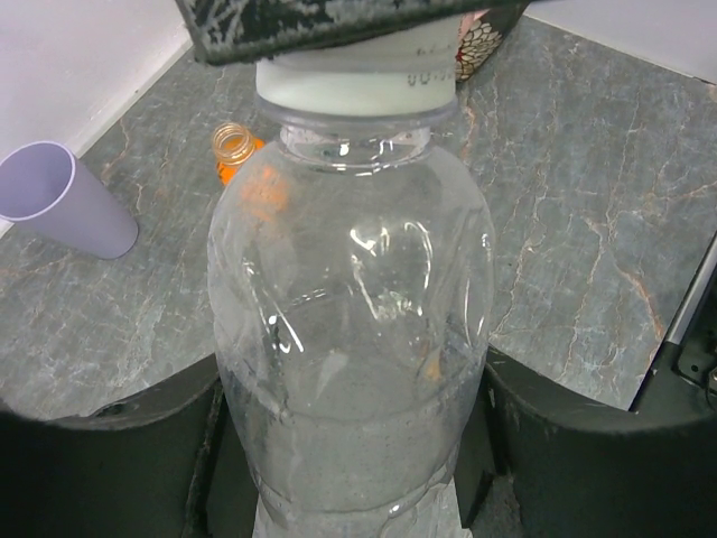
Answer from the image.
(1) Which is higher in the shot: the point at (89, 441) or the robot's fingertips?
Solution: the robot's fingertips
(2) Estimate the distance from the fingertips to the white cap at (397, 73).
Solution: 9.8 centimeters
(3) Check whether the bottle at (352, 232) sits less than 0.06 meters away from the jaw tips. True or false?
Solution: false
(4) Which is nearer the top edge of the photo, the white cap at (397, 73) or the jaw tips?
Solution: the white cap at (397, 73)
